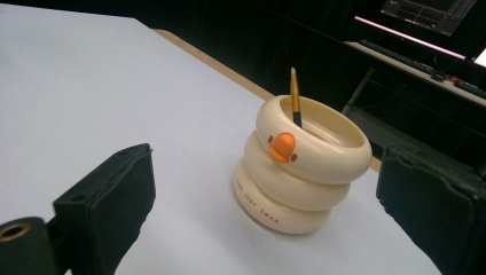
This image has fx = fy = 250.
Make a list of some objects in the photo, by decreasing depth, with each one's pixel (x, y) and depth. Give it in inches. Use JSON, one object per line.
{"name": "black keyboard", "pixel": [423, 68], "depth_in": 48.8}
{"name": "computer monitor", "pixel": [454, 29], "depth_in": 48.3}
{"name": "black keyboard", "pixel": [462, 85], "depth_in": 46.6}
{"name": "black computer mouse", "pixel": [440, 77], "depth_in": 44.2}
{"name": "cream duck pen holder", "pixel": [289, 177], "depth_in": 7.6}

